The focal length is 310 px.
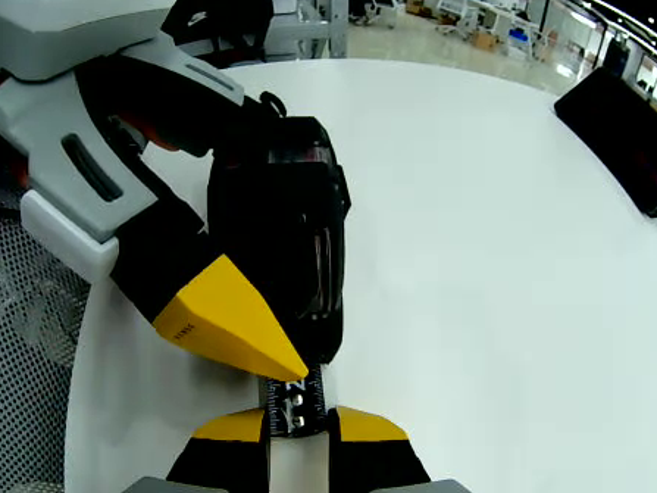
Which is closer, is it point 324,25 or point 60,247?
point 60,247

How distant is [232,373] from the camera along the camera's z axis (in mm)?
136

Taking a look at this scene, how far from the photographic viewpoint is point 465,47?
2.761 meters

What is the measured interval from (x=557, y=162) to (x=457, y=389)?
279 millimetres

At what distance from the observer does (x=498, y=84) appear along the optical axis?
383 mm

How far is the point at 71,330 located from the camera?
0.146 meters

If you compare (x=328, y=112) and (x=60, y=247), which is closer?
(x=60, y=247)

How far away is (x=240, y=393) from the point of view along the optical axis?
13.0cm

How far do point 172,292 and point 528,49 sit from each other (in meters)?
4.896

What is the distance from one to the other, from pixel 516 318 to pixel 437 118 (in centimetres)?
21.2

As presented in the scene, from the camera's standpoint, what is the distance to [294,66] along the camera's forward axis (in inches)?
14.42

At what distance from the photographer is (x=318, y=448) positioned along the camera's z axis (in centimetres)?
11.7

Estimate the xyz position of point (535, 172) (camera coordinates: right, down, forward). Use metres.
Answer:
(0.200, -0.071, 0.245)

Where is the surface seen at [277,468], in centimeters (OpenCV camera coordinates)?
(-2.0, 9.7, 11.0)

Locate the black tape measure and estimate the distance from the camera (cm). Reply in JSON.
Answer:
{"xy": [284, 234], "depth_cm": 10.5}

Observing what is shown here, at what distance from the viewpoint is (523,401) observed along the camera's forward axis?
0.422 feet

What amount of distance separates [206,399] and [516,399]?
15.9 centimetres

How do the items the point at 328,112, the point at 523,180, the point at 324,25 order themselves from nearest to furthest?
the point at 523,180
the point at 328,112
the point at 324,25

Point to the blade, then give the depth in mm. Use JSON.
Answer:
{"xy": [294, 399], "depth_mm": 108}
